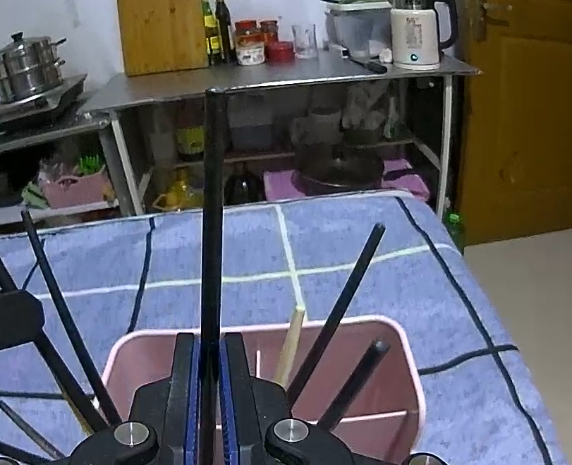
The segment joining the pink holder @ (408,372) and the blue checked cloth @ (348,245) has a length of 31.5 centimetres.
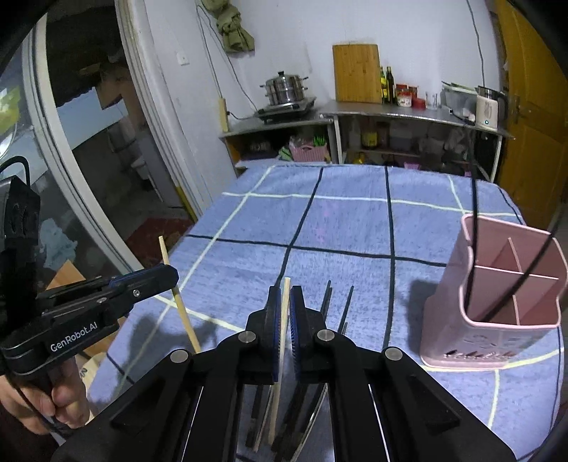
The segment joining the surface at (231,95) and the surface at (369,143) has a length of 100.2 centimetres.
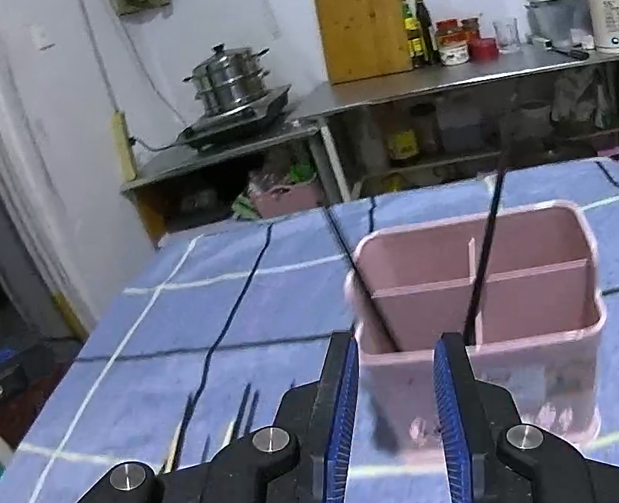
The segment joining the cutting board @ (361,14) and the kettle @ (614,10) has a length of 85.0 centimetres.
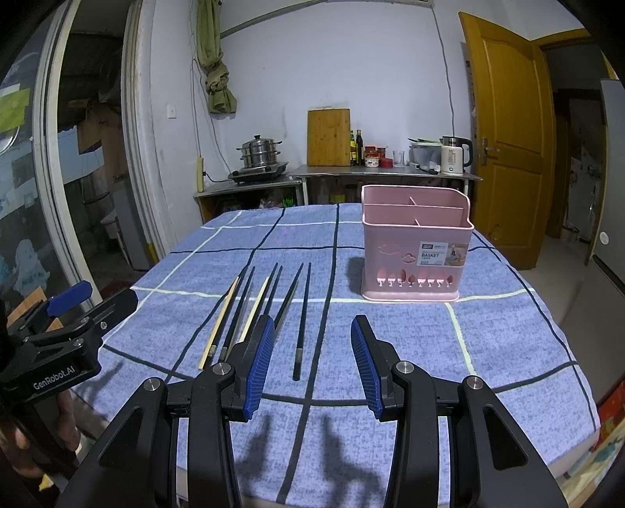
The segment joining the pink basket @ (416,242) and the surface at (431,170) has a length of 131.1 centimetres.
